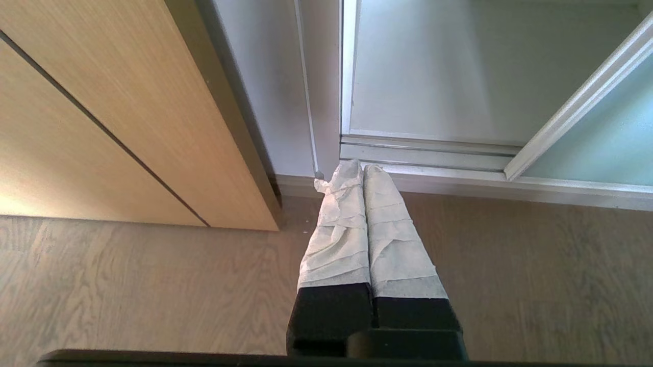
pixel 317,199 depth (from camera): 29.4 in
